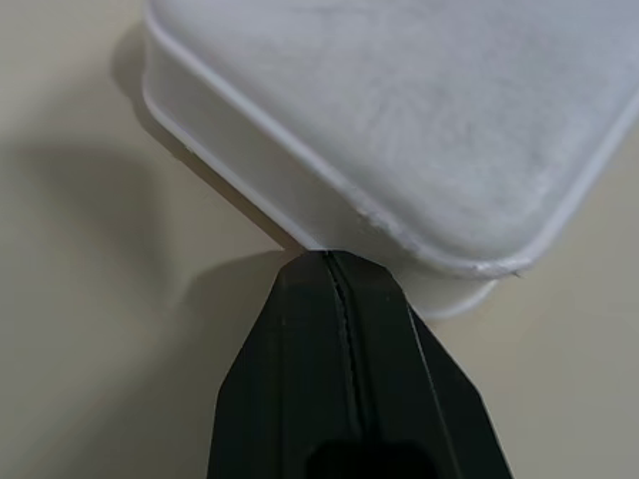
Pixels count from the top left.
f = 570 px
Checking: how far is the point at <133, 359> from the point at <331, 97> (meters)?
0.057 m
What distance separates the point at <133, 359> from the camera (meters)?
0.099 m
Report the depth value at the point at <206, 158>. (in meters)
0.110 m
